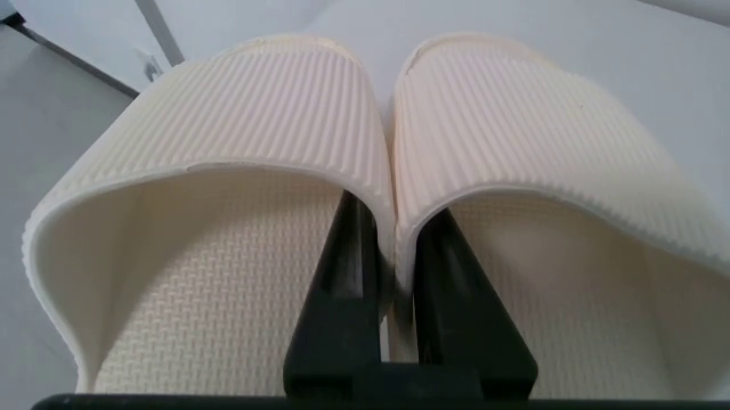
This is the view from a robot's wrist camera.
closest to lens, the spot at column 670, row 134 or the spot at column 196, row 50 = spot at column 670, row 134
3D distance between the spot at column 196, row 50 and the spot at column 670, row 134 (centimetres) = 69.3
